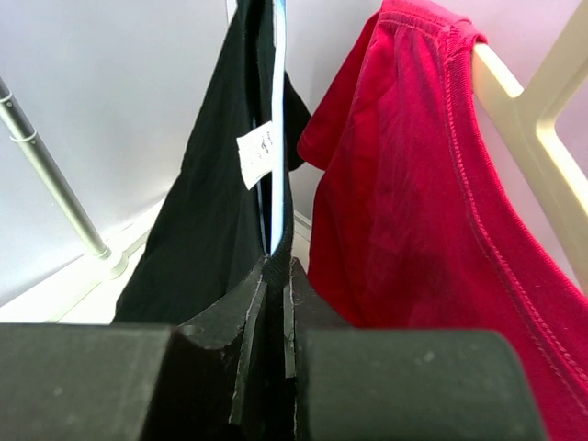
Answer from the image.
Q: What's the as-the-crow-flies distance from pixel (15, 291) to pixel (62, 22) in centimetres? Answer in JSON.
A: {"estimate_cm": 38.4}
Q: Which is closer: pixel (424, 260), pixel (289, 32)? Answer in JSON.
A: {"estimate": "pixel (424, 260)"}
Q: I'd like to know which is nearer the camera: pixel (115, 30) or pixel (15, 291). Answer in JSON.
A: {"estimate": "pixel (115, 30)"}
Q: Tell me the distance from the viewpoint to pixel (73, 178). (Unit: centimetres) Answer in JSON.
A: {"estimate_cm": 49.8}
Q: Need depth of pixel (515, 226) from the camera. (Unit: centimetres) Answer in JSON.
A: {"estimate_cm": 13.9}
